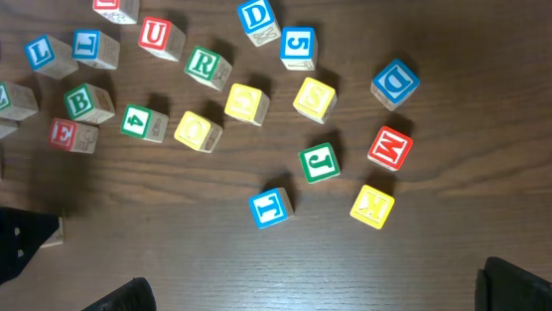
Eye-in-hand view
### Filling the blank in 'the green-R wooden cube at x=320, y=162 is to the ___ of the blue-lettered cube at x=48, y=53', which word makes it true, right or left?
right

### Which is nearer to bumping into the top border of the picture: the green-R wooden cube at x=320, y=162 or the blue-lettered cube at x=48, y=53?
the blue-lettered cube

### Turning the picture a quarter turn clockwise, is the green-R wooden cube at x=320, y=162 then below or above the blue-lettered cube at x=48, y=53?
below

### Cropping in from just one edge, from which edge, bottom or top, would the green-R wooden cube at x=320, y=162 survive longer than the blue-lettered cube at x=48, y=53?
top

